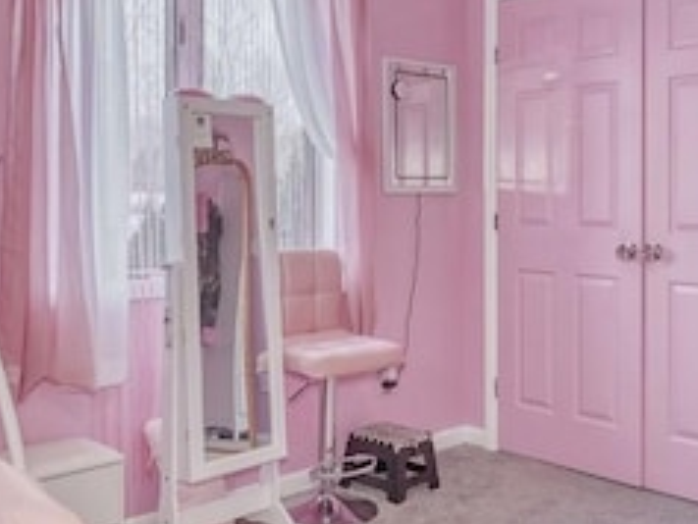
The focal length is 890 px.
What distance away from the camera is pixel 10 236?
9.68 feet

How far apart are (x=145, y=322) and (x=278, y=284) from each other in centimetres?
48

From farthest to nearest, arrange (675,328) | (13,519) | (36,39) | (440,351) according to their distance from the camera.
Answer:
(440,351), (675,328), (36,39), (13,519)

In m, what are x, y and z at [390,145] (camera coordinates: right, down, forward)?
(0.20, -0.53, 3.99)

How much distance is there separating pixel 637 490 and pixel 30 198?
8.43 feet

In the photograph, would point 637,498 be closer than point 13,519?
No

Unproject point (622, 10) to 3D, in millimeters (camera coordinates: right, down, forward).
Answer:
(1158, -1063, 3586)

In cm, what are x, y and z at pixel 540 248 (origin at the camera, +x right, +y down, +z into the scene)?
(88, -6, 401)

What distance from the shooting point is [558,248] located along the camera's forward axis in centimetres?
394

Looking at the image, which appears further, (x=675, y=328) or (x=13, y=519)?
(x=675, y=328)

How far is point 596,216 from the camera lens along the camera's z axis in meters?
3.77

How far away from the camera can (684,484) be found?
3.53 meters

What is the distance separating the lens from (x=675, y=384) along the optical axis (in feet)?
11.6

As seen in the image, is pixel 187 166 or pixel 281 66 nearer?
pixel 187 166

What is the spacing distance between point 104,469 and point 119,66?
129 cm

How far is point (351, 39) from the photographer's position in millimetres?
3700

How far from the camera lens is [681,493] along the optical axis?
3535 mm

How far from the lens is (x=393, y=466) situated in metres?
3.61

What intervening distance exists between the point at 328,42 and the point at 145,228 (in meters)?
1.03

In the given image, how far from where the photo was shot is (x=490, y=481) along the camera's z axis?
12.5ft

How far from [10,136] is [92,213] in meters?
0.34

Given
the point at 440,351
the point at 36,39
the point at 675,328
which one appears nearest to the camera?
the point at 36,39

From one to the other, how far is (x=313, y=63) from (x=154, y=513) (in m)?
1.78
